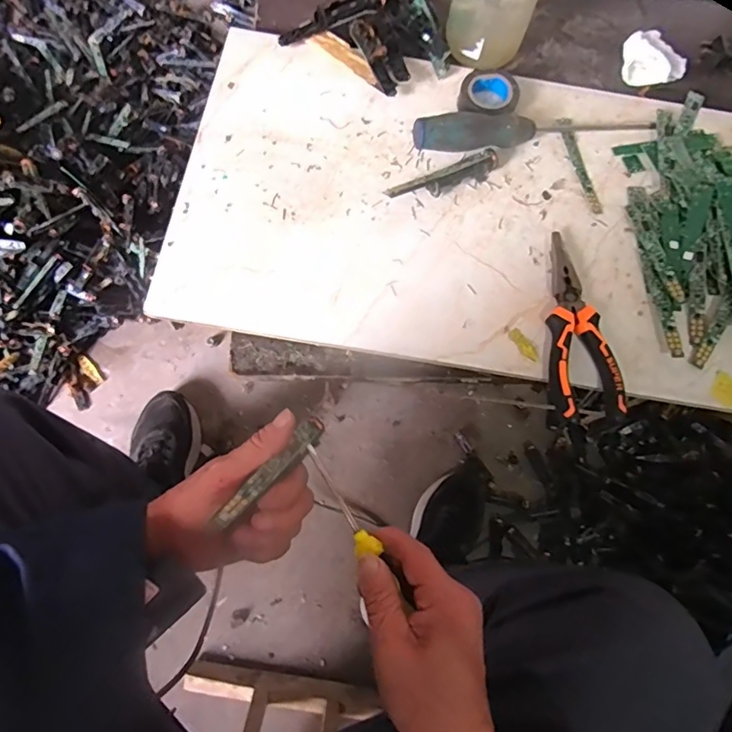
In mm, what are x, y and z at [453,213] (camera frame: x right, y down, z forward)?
(74, -128, 420)

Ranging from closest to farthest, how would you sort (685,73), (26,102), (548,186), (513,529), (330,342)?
(330,342) → (548,186) → (685,73) → (513,529) → (26,102)

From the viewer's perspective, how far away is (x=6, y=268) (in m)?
0.732

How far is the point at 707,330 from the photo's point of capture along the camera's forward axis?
405mm

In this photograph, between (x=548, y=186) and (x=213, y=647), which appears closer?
(x=548, y=186)

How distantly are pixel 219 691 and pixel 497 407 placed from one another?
57.0 centimetres

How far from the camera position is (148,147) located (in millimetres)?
830

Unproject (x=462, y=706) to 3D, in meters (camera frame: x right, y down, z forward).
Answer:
(0.053, 0.189, 0.277)

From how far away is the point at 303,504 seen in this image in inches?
13.49

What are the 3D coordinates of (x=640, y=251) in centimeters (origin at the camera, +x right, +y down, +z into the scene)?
(23.2, -9.7, 42.2)

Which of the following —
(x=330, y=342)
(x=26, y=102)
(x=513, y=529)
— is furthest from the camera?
(x=26, y=102)

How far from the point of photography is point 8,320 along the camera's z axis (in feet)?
2.403

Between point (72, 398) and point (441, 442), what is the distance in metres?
0.578

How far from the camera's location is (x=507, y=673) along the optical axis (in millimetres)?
339

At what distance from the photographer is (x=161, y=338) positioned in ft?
2.656

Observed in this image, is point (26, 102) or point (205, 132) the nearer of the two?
point (205, 132)

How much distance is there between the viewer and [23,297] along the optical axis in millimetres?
739

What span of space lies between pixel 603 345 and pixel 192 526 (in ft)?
1.054

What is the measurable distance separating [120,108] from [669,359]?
2.932 feet

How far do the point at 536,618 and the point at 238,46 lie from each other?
52.7 centimetres

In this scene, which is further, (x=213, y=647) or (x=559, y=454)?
(x=559, y=454)

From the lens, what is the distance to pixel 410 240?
41.0 cm

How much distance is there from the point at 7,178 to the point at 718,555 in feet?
3.775
